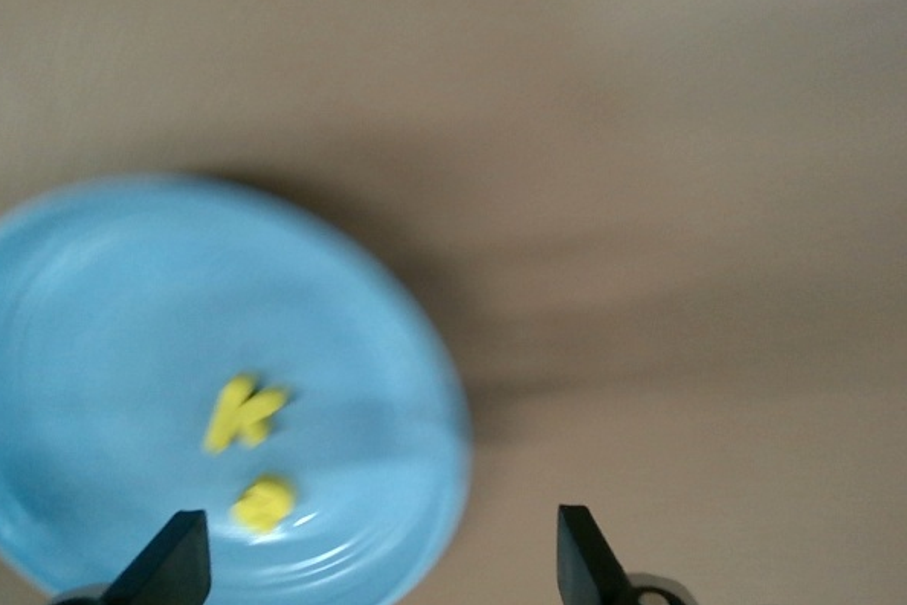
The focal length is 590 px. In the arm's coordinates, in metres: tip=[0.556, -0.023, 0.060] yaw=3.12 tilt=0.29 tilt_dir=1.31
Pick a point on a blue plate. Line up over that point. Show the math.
Blue plate: at (67, 306)
Where the gripper would land: (405, 407)
Offset right in the picture ≈ -0.123 m
Offset up in the picture ≈ 0.037 m
Picture right, in the arm's axes = (cos(yaw), sin(yaw)) = (cos(3.12), sin(3.12)) = (-1.000, 0.022)
Picture up, in the arm's axes = (-sin(yaw), cos(yaw)) = (-0.022, -1.000)
Move = offset right × picture right + offset up × picture up = -0.123 × (-1.000, 0.022) + 0.037 × (-0.022, -1.000) = (0.122, -0.040) m
Target = tip + move = (0.556, -0.023) + (0.122, -0.040) = (0.678, -0.063) m
Distance to move = √(0.122² + (-0.040)²) = 0.128 m
Lined up to begin with (within 0.02 m)? 0.128 ≥ 0.02, so no
